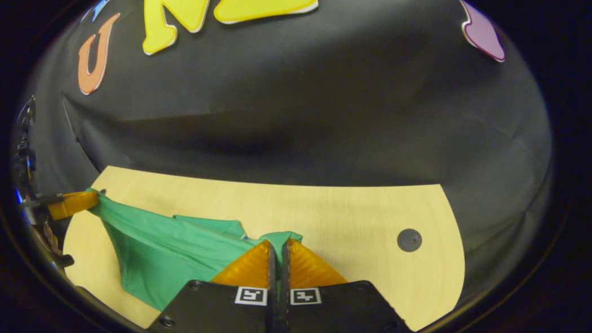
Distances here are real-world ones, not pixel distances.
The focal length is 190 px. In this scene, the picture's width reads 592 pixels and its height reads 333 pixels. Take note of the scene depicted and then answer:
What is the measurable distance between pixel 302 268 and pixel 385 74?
0.909 ft

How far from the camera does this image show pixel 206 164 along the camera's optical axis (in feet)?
1.408

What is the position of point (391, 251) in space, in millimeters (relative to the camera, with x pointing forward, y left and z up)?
(253, -170, -168)

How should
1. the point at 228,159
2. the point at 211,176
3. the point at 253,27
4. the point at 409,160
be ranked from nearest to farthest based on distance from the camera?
the point at 253,27 < the point at 409,160 < the point at 228,159 < the point at 211,176

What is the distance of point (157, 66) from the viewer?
219 millimetres

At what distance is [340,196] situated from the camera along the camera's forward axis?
1.177ft

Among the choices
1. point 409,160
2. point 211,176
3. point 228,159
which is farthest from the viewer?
point 211,176

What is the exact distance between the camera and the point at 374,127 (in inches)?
11.18

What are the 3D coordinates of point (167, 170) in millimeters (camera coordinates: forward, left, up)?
(486, 421, -18)

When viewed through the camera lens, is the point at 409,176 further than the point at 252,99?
Yes

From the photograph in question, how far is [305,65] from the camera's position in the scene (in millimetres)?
215

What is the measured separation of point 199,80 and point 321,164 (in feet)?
0.971

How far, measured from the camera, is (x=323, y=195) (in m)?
0.362

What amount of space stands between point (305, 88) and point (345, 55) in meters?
0.085

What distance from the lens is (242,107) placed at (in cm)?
28.5

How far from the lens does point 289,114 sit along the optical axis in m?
0.288

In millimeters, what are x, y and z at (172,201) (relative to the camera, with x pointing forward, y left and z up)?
(342, 284, -95)

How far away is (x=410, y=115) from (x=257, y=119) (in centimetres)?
26.8

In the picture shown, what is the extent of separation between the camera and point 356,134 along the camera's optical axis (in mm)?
302

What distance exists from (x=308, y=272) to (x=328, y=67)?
0.261 metres

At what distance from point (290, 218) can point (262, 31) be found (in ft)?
1.148

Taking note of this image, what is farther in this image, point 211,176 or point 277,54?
point 211,176

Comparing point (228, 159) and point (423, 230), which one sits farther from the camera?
point (228, 159)
